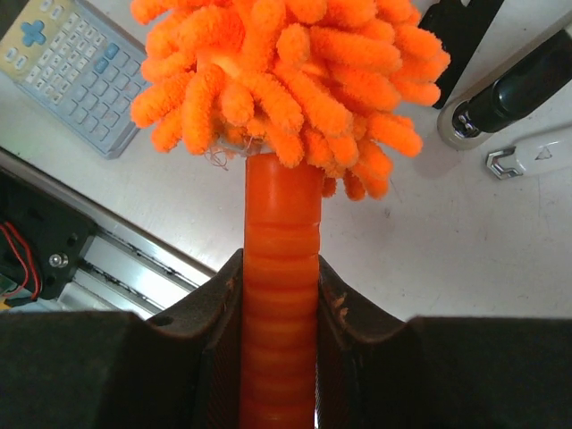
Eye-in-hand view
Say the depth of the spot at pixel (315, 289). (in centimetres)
Approximately 10.8 cm.

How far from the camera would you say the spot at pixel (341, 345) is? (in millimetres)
64 mm from the camera.

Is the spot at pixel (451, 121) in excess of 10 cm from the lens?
yes

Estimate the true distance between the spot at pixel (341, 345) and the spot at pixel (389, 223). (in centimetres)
~21.0 cm

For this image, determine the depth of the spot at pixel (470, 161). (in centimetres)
Its depth is about 25.7 cm.

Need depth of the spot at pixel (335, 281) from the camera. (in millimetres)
Estimated at 109 mm.

